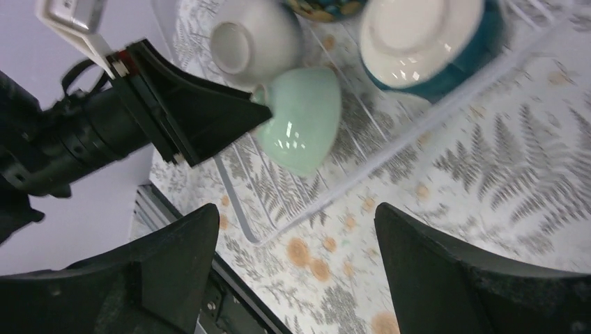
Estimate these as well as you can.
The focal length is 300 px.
Operator: Is the point at column 334, row 236 less than 200 mm out from the lens? Answer yes or no.
Robot: No.
Operator: What is the depth value of the point at column 562, row 19? Reply in plain English.
Robot: The distance between the lens and the point at column 562, row 19 is 230 mm.
Operator: Between the point at column 405, row 285 and the point at column 541, row 99, how much farther out is the latter? Reply in plain English.
Robot: The point at column 541, row 99 sits deeper in the scene than the point at column 405, row 285, by 134 mm.
